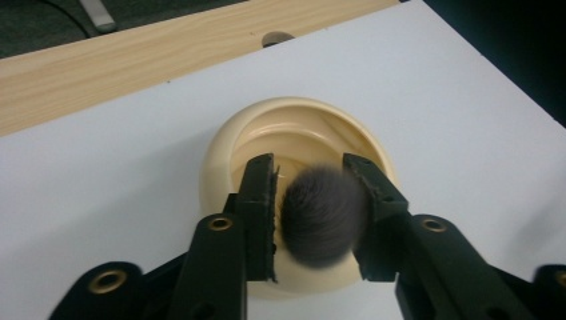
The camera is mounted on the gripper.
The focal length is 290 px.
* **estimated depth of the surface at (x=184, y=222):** 207 millimetres
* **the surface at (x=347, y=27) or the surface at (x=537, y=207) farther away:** the surface at (x=347, y=27)
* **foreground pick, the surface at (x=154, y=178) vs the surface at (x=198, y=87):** the surface at (x=154, y=178)
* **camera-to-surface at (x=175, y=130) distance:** 240 millimetres
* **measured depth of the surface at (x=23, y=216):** 187 millimetres
